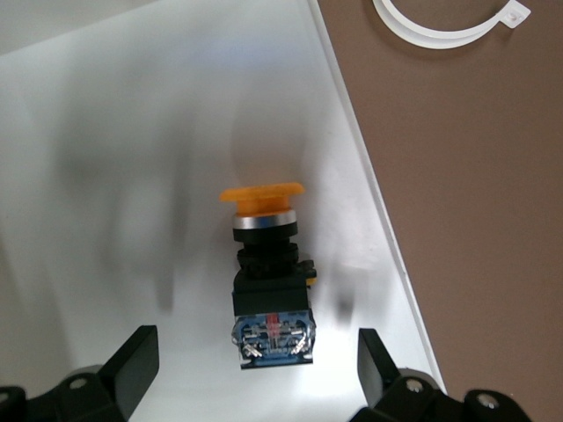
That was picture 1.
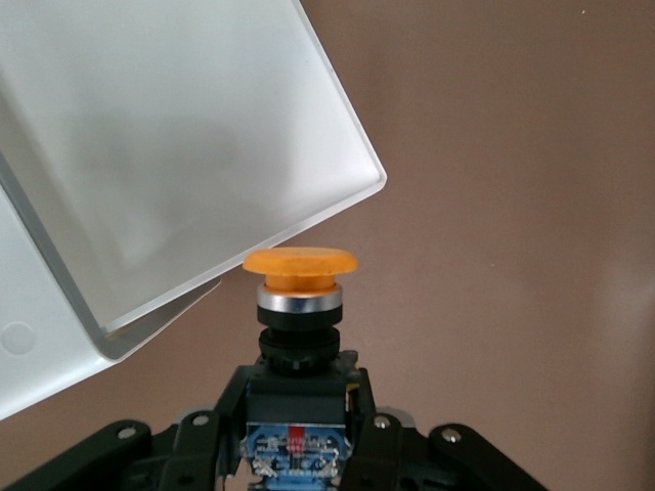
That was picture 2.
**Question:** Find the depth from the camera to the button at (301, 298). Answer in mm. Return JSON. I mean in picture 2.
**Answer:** {"estimate_mm": 129}

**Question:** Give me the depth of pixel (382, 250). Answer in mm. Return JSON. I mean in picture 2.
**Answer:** {"estimate_mm": 481}

